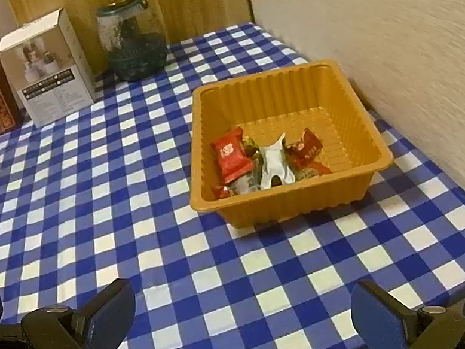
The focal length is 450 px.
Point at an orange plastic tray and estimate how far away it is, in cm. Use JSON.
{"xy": [292, 99], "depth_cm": 66.3}
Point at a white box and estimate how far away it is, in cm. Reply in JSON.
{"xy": [43, 58], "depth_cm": 76.6}
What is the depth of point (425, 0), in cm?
41.9
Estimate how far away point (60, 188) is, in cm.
65.7
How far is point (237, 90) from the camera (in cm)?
65.5
